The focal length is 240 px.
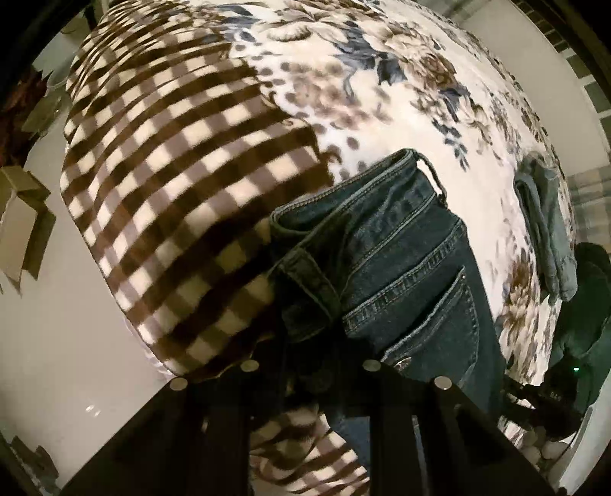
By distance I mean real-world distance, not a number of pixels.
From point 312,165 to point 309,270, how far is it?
0.09 m

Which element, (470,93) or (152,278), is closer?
(152,278)

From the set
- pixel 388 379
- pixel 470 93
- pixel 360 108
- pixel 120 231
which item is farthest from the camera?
pixel 470 93

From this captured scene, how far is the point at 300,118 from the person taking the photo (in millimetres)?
174

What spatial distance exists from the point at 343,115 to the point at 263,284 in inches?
6.61

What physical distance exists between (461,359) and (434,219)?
0.12m

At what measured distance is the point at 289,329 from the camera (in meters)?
0.12

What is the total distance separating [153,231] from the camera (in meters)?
0.14

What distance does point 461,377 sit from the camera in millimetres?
159

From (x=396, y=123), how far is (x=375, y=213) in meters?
0.15

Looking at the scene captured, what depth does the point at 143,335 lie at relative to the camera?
137 millimetres

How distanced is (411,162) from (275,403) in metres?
0.17

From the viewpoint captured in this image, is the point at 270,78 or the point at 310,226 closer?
the point at 310,226

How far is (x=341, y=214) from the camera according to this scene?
0.436ft

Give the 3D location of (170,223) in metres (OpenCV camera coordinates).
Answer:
(-0.093, -0.022, 0.138)

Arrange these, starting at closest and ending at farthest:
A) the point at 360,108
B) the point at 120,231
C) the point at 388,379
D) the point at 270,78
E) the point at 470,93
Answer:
1. the point at 388,379
2. the point at 120,231
3. the point at 270,78
4. the point at 360,108
5. the point at 470,93

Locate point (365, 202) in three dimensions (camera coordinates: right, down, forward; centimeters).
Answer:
(3.6, -3.2, 13.7)

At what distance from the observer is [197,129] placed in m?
0.15

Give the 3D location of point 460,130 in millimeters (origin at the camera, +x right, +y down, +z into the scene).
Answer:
(223, -182, 249)

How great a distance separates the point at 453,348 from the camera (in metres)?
0.15

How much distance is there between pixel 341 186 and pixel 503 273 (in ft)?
0.90

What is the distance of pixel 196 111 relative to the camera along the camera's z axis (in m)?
0.15

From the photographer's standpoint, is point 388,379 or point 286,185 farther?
point 286,185
